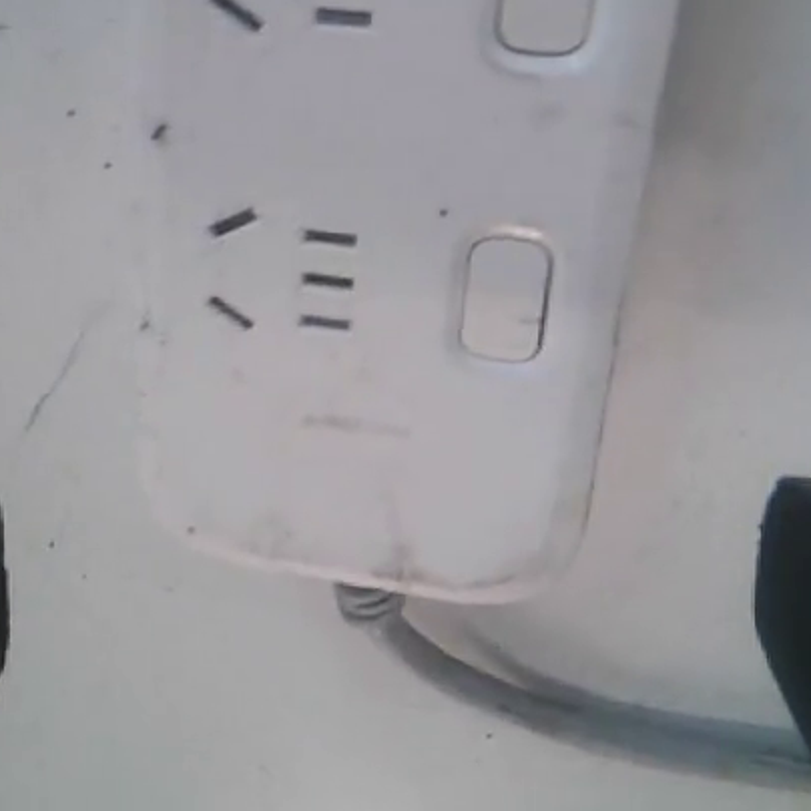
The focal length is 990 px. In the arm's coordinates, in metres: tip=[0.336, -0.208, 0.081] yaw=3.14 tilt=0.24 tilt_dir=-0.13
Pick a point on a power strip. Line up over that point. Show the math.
Power strip: pixel (418, 39)
Going straight down, the gripper lands at: (425, 449)
Gap right in the picture ≈ -0.002 m
Gap up in the picture ≈ 0.057 m
Picture right, in the arm's axes = (cos(yaw), sin(yaw)) = (cos(3.14), sin(3.14)) = (-1.000, 0.002)
Picture up, in the arm's axes = (-sin(yaw), cos(yaw)) = (-0.002, -1.000)
Move = gap right × picture right + gap up × picture up = -0.002 × (-1.000, 0.002) + 0.057 × (-0.002, -1.000) = (0.002, -0.057) m
Target = tip + move = (0.336, -0.208) + (0.002, -0.057) = (0.338, -0.265) m
Distance to move = √(0.002² + (-0.057)²) = 0.057 m
Lined up before the move (within 0.02 m)? 0.057 ≥ 0.02, so no
